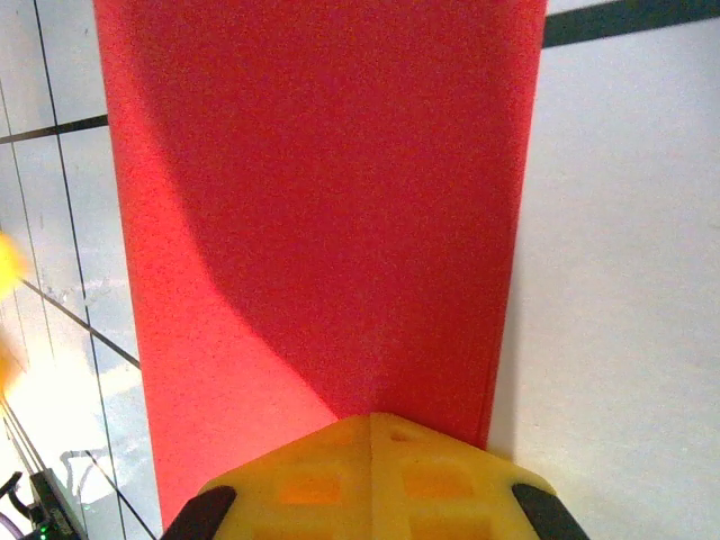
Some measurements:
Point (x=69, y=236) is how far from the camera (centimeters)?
22.7 cm
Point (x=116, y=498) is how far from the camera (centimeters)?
26.4 cm
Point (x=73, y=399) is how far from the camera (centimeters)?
29.2 cm
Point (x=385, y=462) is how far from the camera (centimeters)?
6.9 cm
